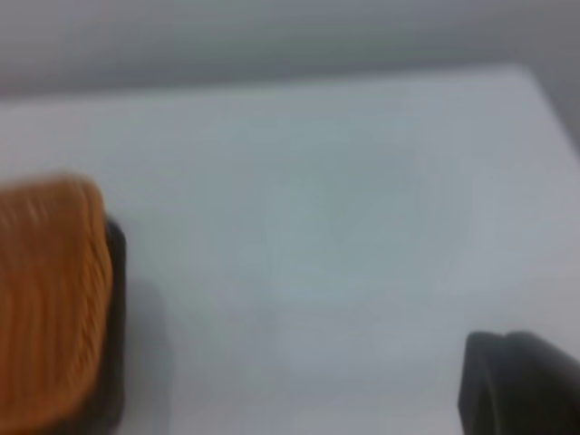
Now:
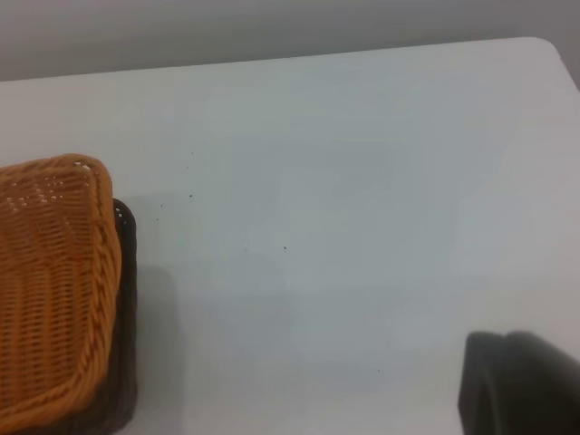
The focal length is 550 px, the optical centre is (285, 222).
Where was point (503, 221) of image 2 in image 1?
[479, 238]
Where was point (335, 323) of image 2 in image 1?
[318, 336]
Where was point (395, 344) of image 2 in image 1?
[376, 356]
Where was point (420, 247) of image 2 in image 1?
[401, 263]
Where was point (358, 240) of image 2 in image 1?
[341, 256]
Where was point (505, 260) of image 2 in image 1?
[481, 276]
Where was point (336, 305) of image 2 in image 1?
[320, 319]
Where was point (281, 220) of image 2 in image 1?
[267, 236]
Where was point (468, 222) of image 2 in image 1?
[447, 239]
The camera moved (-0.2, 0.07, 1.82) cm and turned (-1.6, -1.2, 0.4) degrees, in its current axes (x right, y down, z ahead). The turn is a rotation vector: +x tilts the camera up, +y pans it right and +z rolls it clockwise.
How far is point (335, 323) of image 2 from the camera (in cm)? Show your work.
In image 1: (318, 336)
Lens distortion: small
Corrected for the turn = (318, 336) rotated by (1.6, 1.2, -0.4) degrees = (330, 320)
Parallax in x = 330 - 335 = -5 px, too small to triangulate
Estimated depth ~ 43.2 cm
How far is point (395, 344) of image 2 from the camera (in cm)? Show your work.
In image 1: (376, 356)
Lens distortion: small
Corrected for the turn = (376, 356) rotated by (1.6, 1.2, -0.4) degrees = (388, 340)
Parallax in x = 388 - 395 = -7 px, too small to triangulate
Estimated depth ~ 41.9 cm
